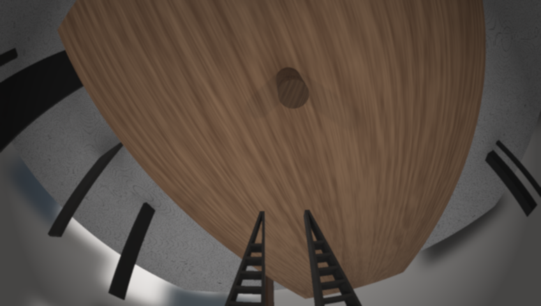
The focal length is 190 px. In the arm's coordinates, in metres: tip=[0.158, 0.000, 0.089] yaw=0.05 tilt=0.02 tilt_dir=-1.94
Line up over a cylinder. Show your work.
Cylinder: at (291, 88)
Going straight down, the gripper lands at: (276, 107)
Offset right in the picture ≈ 0.011 m
Offset up in the picture ≈ 0.042 m
Picture right, in the arm's axes = (cos(yaw), sin(yaw)) = (cos(0.05), sin(0.05)) = (0.999, 0.050)
Picture up, in the arm's axes = (-sin(yaw), cos(yaw)) = (-0.050, 0.999)
Move = offset right × picture right + offset up × picture up = 0.011 × (0.999, 0.050) + 0.042 × (-0.050, 0.999) = (0.009, 0.043) m
Goal = tip + move = (0.158, 0.000) + (0.009, 0.043) = (0.167, 0.043) m
Distance to move = √(0.009² + 0.043²) = 0.044 m
Lined up before moving (within 0.02 m)? 0.044 ≥ 0.02, so no
